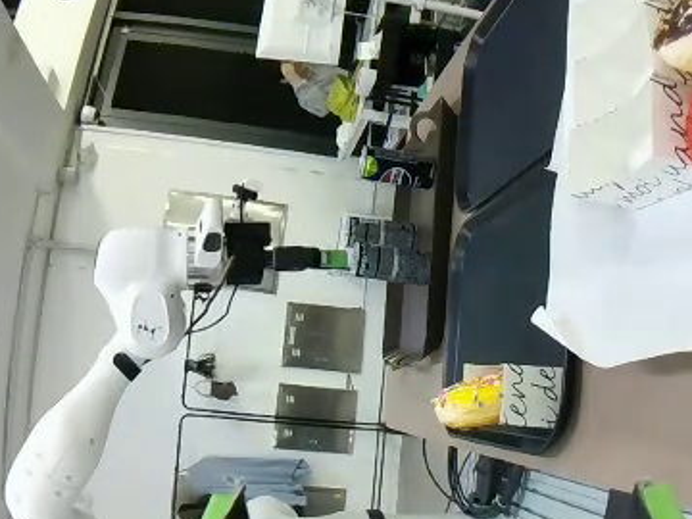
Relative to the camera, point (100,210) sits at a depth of 9.4 feet.
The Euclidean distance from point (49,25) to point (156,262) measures 7.6 feet.
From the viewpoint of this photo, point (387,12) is 7.0 feet away.
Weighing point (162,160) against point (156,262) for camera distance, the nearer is point (156,262).
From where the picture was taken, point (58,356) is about 9.3 feet away.
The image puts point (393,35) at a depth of 6.9 feet.
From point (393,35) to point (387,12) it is 0.3 feet.
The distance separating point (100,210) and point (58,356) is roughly 2.1 feet.
